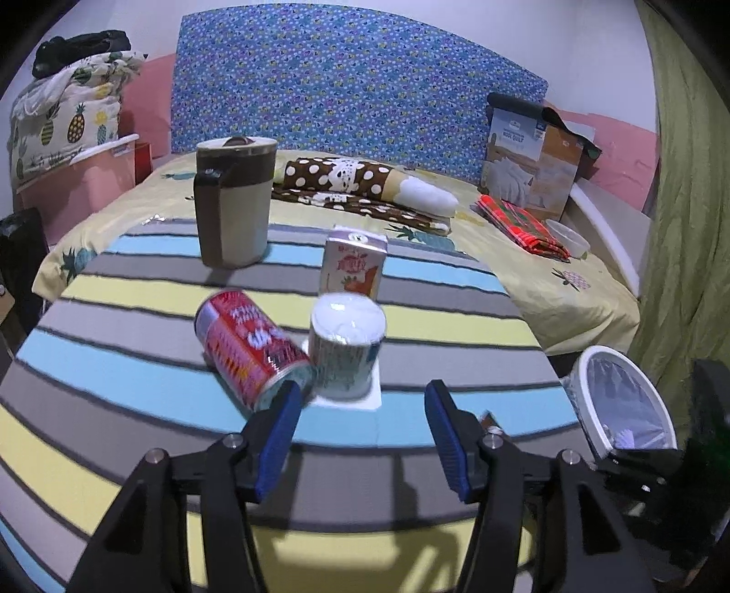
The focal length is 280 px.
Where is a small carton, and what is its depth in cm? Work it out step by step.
Position in the image: (353, 260)
Edges: (323, 259), (382, 268)
Size in pixels = sqrt((382 - 323)^2 + (268 - 259)^2) = 60 px
True size: about 5.0 cm
Distance from the camera = focal length * true size / size in pixels = 280 * 5.0 / 60 = 23.3 cm
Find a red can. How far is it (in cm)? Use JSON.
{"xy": [252, 353], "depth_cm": 14.7}
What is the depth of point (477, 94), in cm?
100.2
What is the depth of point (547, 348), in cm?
64.3
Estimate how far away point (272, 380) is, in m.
0.140
